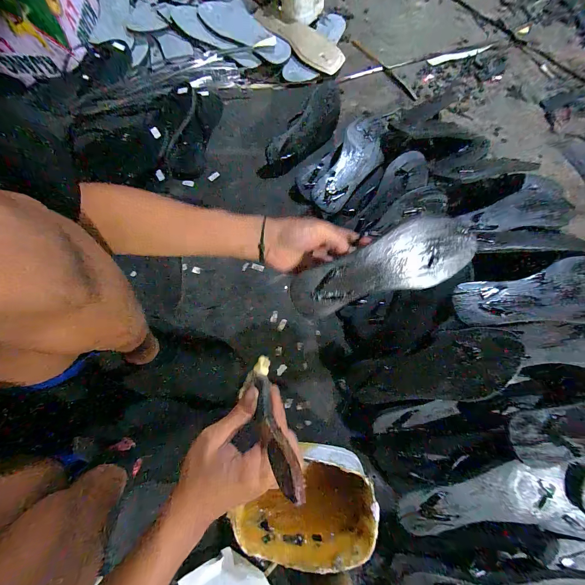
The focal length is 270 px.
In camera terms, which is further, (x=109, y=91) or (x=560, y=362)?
(x=109, y=91)

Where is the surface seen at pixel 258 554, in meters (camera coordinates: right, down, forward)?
(-0.045, 0.350, 0.358)

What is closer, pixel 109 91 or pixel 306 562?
pixel 306 562

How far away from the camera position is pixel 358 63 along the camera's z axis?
2.184 feet

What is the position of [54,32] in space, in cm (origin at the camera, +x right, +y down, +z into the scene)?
(-50.7, -55.5, 57.2)

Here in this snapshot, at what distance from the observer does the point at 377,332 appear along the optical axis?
1.554 ft

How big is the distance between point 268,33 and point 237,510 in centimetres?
100.7

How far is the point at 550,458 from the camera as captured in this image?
1.107ft

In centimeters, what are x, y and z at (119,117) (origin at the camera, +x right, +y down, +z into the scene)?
(-38.8, -39.4, 60.4)

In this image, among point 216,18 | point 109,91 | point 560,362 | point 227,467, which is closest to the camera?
point 227,467

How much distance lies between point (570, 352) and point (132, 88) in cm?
97.3

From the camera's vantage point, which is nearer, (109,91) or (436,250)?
(436,250)

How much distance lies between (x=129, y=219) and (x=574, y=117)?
980 mm

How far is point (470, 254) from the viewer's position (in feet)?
1.130

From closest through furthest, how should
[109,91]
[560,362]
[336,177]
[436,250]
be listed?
[436,250], [560,362], [336,177], [109,91]

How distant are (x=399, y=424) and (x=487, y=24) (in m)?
0.996

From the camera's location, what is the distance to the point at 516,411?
0.365 metres

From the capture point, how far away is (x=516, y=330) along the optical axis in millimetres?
375

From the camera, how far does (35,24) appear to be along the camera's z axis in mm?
552

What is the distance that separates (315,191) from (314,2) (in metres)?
0.548

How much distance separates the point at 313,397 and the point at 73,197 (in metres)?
0.438

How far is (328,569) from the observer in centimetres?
35.0

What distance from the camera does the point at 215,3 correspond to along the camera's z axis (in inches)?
26.76
